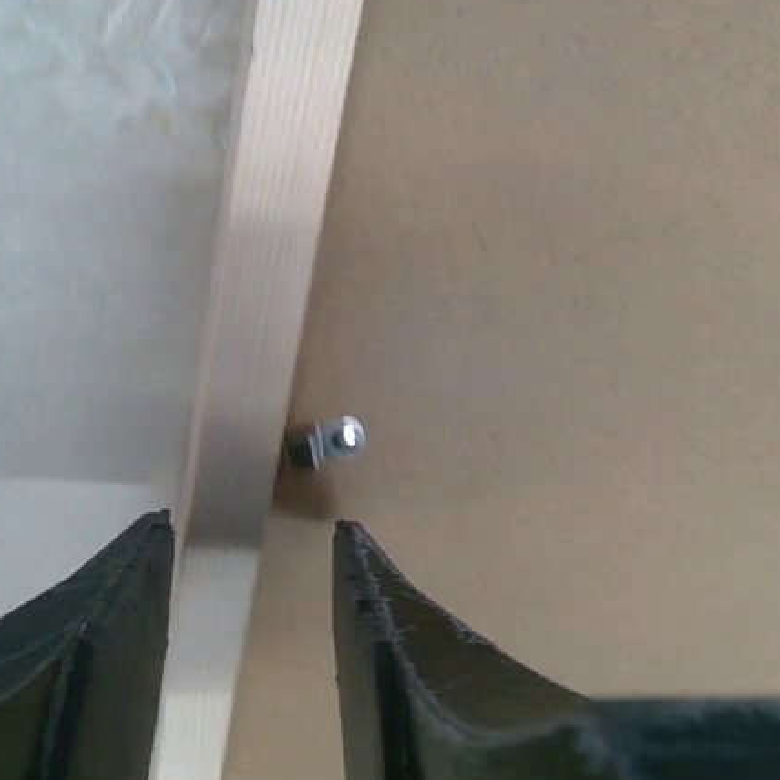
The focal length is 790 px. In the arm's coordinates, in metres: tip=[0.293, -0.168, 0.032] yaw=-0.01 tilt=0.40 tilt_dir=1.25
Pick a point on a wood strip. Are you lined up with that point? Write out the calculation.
Wood strip: at (236, 416)
Going straight down, the gripper lands at: (251, 521)
Offset right in the image ≈ -0.002 m
Offset up in the image ≈ 0.023 m
Image right, in the arm's axes = (cos(yaw), sin(yaw)) = (cos(-0.01), sin(-0.01)) = (1.000, -0.010)
Image up, in the arm's axes = (-sin(yaw), cos(yaw)) = (0.010, 1.000)
Move = offset right × image right + offset up × image up = -0.002 × (1.000, -0.010) + 0.023 × (0.010, 1.000) = (-0.002, 0.023) m
New position = tip + move = (0.293, -0.168) + (-0.002, 0.023) = (0.291, -0.145) m
Length of the move = √((-0.002)² + 0.023²) = 0.023 m
Lined up (within 0.02 m)? 0.023 ≥ 0.02, so no
